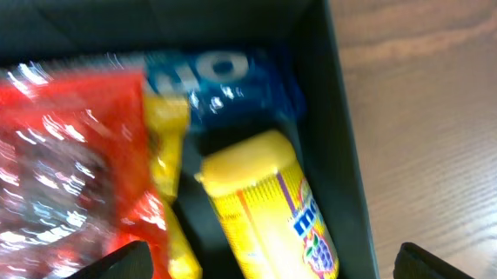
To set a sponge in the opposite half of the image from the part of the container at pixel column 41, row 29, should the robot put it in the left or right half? right
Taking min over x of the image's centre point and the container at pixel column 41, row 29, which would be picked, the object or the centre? the object
